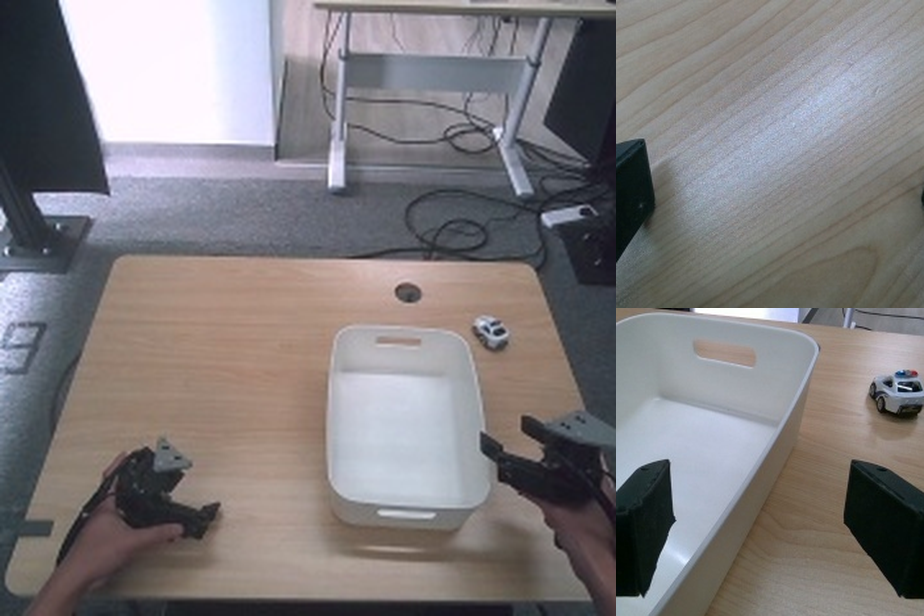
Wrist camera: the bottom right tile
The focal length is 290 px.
In the real scene, the spot at [748, 437] and the toy car seen at [898, 393] are separated by 15.3 centimetres, point to point.
The distance from the camera to the toy car seen at [898, 393] comes out to 29.8 centimetres.
Compared with the spot at [698, 608], the spot at [828, 423] is farther from the lens by 15.3 centimetres.
The distance between the lens and the spot at [787, 462] is 27.0 centimetres.
